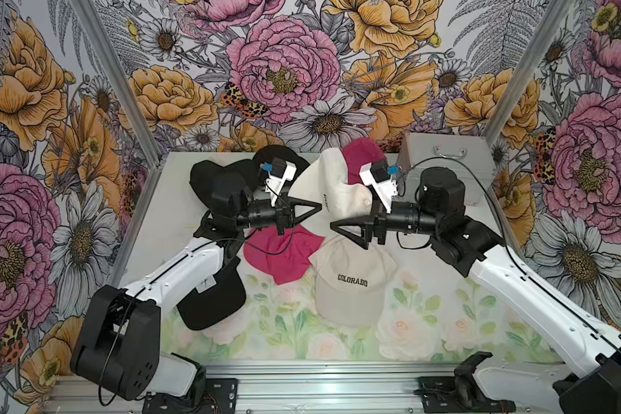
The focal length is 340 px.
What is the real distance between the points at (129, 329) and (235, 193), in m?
0.275
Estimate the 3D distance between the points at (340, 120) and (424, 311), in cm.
64.6
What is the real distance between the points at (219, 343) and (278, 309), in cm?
16.3
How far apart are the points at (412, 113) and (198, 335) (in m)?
0.929
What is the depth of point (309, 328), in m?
0.858
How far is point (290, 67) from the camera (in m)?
1.009
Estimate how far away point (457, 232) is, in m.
0.554
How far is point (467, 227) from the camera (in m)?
0.559
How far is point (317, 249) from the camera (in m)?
0.942
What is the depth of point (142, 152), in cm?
120.3
